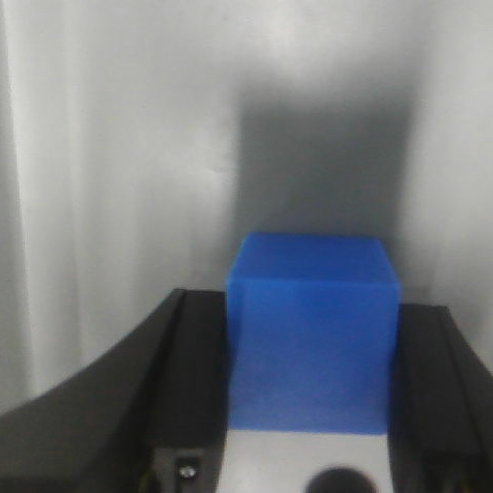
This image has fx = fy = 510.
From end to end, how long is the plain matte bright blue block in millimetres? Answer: Roughly 48 millimetres.
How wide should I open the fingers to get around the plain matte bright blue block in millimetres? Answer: I'd say 34 millimetres.
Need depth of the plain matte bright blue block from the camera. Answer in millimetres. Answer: About 102 millimetres from the camera.
